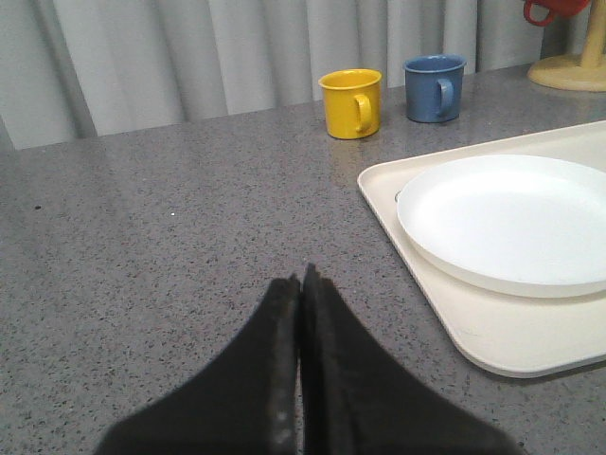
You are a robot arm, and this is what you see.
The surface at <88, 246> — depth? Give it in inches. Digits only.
17.2
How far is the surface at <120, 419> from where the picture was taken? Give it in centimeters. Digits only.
26.5
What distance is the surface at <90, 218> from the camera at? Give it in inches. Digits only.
19.1
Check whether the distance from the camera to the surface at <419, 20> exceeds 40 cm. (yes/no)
Yes.
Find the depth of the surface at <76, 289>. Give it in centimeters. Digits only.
38.2
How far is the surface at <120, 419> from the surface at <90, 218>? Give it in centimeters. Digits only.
27.3
